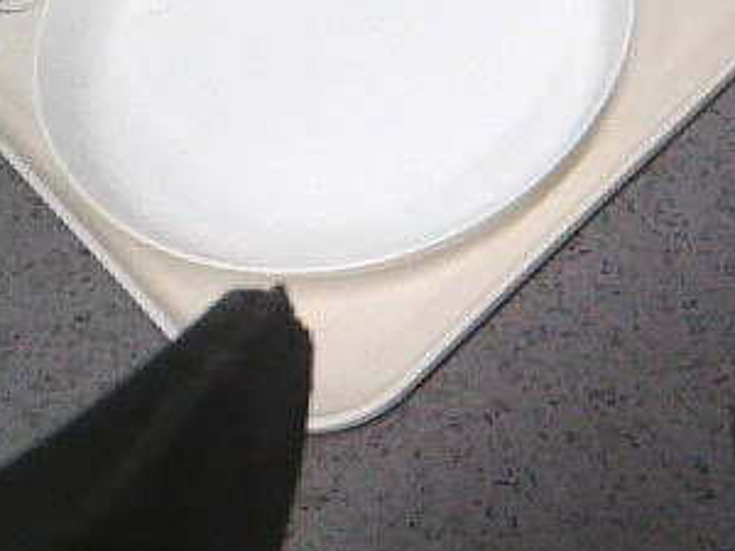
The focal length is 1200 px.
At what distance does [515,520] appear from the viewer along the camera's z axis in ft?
0.998

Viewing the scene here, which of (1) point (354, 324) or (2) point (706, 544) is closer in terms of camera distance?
(2) point (706, 544)

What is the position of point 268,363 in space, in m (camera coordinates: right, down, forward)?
(-0.009, 0.008, 0.113)

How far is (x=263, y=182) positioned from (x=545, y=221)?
8.4 cm

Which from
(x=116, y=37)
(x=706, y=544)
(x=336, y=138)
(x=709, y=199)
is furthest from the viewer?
(x=116, y=37)

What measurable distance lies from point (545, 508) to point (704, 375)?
53 mm

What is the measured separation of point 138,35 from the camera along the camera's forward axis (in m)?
0.392

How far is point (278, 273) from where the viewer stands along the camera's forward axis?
0.333m

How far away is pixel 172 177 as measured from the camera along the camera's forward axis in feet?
1.195

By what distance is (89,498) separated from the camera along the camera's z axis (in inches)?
3.31

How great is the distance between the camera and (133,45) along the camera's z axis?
390 millimetres

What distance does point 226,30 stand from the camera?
1.270 ft

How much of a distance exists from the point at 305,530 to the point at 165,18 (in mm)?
174

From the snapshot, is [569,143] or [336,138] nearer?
[569,143]

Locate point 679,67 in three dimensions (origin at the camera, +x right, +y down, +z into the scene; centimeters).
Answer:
(9.4, -6.2, 35.0)

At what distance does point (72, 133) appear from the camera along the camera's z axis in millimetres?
366

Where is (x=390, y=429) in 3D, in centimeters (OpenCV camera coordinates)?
(0.6, 3.9, 32.1)

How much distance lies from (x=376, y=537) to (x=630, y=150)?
125 millimetres

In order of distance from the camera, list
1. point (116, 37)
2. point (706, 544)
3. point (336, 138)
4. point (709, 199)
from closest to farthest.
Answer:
point (706, 544) → point (709, 199) → point (336, 138) → point (116, 37)

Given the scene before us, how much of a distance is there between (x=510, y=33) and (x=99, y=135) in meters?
0.127

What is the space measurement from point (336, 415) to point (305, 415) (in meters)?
0.193

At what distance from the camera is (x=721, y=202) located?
0.330 metres
